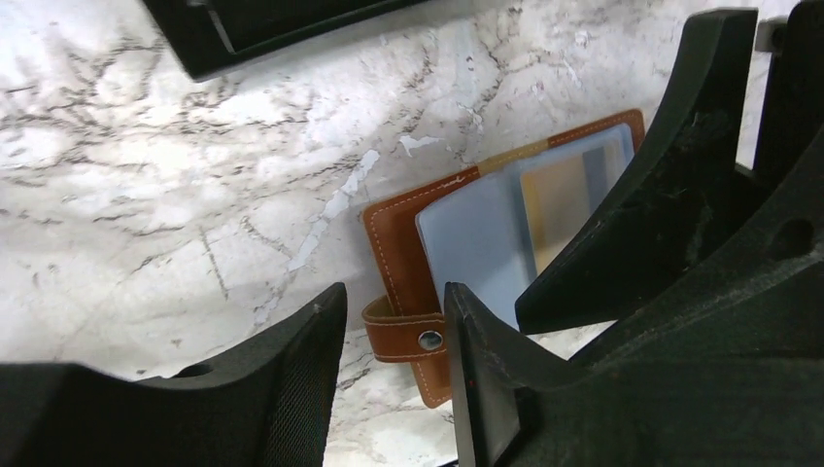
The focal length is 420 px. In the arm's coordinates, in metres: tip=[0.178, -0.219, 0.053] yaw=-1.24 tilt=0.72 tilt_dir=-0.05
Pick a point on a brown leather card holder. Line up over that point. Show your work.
Brown leather card holder: at (401, 316)
Going straight down, the gripper lands at: (375, 268)
Gap right in the picture ≈ 0.008 m
Gap up in the picture ≈ -0.019 m
Picture right, in the arm's axes = (cos(yaw), sin(yaw)) = (cos(-1.24), sin(-1.24)) = (0.325, -0.946)
Picture up, in the arm's axes = (-sin(yaw), cos(yaw)) = (0.946, 0.325)
Move = gap right × picture right + gap up × picture up = 0.008 × (0.325, -0.946) + (-0.019) × (0.946, 0.325) = (-0.015, -0.014) m
New position = tip + move = (0.178, -0.219) + (-0.015, -0.014) = (0.163, -0.233) m
Length of the move = √((-0.015)² + (-0.014)²) = 0.021 m
Already lined up (within 0.02 m)? 0.021 ≥ 0.02, so no
